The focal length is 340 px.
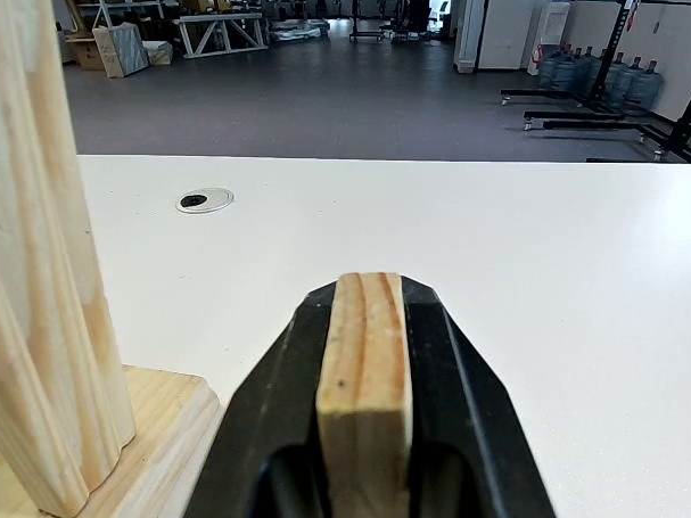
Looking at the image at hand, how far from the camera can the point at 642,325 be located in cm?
21.7

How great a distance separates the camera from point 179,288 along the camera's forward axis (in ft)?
0.869

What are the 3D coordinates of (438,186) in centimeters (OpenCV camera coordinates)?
(10.2, -8.0, 37.7)

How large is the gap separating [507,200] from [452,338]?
1.067 ft

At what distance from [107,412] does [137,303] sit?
147 millimetres

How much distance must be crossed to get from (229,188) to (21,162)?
30.8 cm

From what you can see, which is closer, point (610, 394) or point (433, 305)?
point (433, 305)

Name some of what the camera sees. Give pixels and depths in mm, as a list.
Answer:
- short wooden bar (363,369): 61 mm

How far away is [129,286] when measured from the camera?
26.9 cm

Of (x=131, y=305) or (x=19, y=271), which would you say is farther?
(x=131, y=305)

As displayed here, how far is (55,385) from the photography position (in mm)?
108

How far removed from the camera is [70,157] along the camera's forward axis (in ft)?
0.339

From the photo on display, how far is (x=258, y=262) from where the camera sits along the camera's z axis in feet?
0.940

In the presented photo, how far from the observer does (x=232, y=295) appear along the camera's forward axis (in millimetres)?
256

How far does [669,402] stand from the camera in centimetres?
17.4

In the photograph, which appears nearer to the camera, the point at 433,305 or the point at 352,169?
the point at 433,305

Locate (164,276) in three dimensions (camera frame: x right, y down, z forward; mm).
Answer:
(-140, 14, 278)

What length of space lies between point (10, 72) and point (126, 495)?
0.133 metres
